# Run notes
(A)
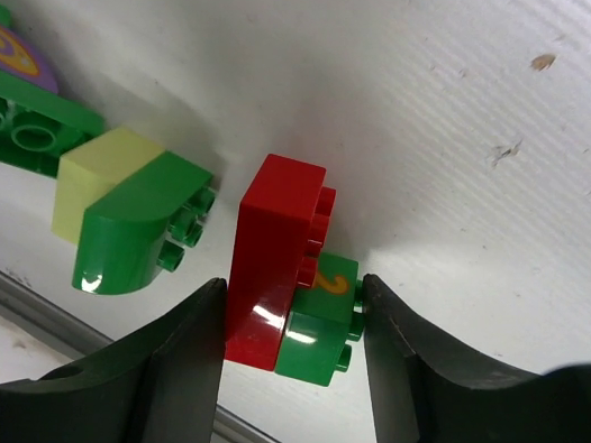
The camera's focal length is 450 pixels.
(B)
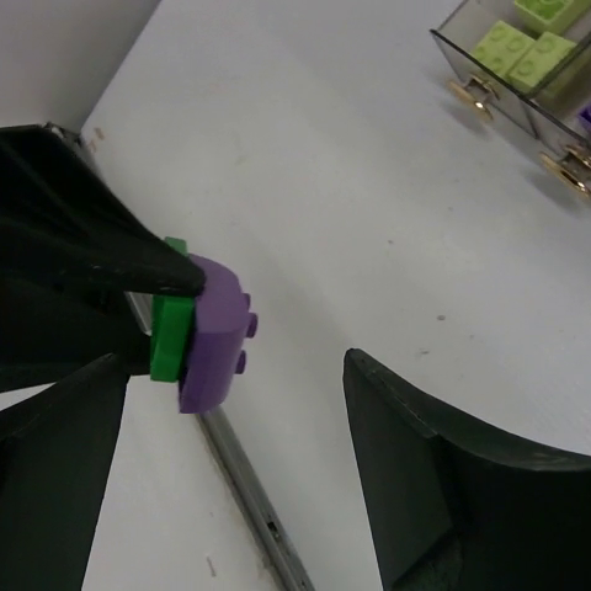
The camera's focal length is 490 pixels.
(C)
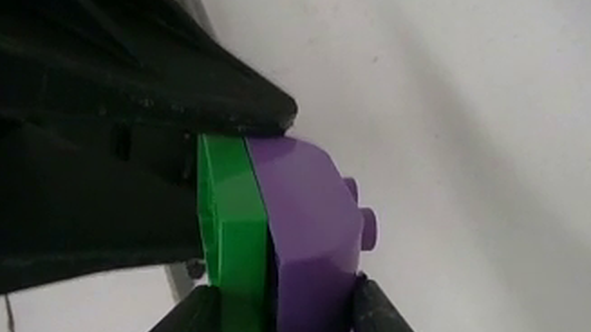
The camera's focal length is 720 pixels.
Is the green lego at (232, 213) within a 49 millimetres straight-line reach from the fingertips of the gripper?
Yes.
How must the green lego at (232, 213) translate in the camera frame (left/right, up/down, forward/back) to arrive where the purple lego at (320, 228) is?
Right: 17 millimetres, down: 3 millimetres, back: 2 millimetres.
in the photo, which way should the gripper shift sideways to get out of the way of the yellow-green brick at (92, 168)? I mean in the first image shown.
Right.
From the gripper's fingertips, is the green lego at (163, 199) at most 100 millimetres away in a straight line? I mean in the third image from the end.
Yes.
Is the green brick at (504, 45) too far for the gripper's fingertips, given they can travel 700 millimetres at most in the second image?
No.
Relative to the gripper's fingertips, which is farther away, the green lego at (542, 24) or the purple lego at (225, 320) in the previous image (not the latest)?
The green lego.
